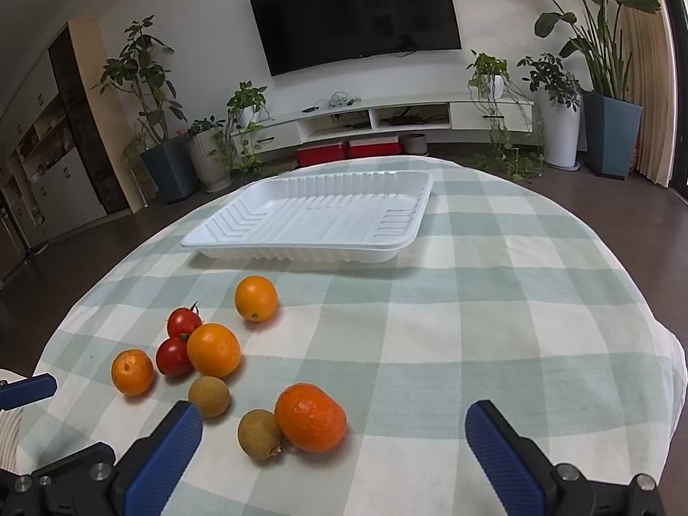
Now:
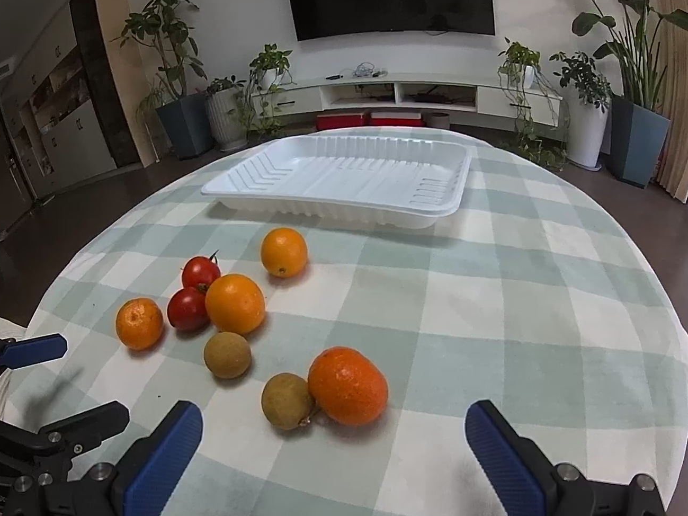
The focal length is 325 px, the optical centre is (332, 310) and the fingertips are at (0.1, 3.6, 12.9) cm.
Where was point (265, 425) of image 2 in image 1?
[243, 456]
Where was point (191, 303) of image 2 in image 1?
[176, 351]
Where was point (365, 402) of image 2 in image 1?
[321, 432]
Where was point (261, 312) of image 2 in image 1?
[237, 356]
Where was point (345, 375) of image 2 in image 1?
[301, 409]
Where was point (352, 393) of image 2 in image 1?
[308, 424]
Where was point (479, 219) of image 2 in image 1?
[441, 244]
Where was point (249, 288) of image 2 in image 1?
[224, 336]
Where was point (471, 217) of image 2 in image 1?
[433, 243]
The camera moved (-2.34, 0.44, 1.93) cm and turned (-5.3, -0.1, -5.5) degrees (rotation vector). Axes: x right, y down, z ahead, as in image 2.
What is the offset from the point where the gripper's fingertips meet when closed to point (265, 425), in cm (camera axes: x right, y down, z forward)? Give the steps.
Same point in image 1: (243, 456)
Lens distortion: too large to triangulate
Estimated depth ≈ 15.7 cm
Right of the camera ≈ -3.5 cm
Down from the camera ≈ 5.9 cm
From the fingertips = (right, down, depth) − fingertips = (-3.5, 5.9, 15.7) − (0.1, 3.6, 12.9) = (-3.6, 2.3, 2.8) cm
Between the fingers? no
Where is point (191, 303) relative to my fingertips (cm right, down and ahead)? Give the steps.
Same point in image 1: (176, 351)
Lens distortion: too large to triangulate
Estimated depth ≈ 20.1 cm
Right of the camera ≈ -9.3 cm
Down from the camera ≈ -0.5 cm
From the fingertips = (right, down, depth) − fingertips = (-9.3, -0.5, 20.1) − (0.1, 3.6, 12.9) = (-9.4, -4.1, 7.2) cm
Between the fingers? no
